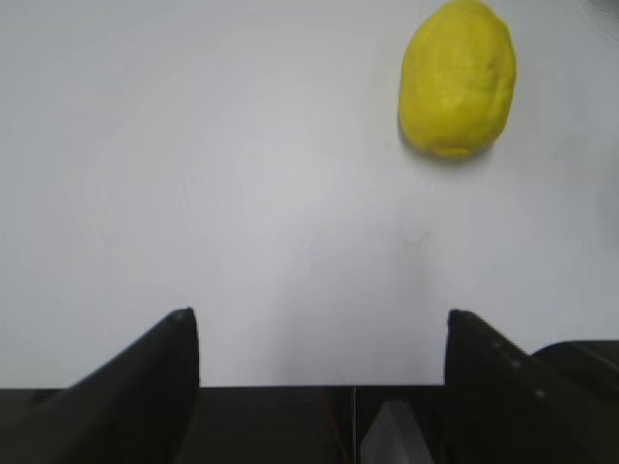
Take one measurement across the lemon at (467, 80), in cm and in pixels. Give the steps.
Real size ≈ 5.6 cm
Edge pixels: (402, 73), (514, 85)
Size in the image = √((514 - 402)² + (85 - 73)²) = 113 px
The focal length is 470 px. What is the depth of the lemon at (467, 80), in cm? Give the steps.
Depth = focal length · real size / size in the image = 470 · 5.6 / 113 = 23.3 cm
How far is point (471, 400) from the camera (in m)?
0.101
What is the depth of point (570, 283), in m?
0.280
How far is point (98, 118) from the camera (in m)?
0.313
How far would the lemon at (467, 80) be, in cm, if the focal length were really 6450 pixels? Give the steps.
Depth = focal length · real size / size in the image = 6450 · 5.6 / 113 = 319.6 cm
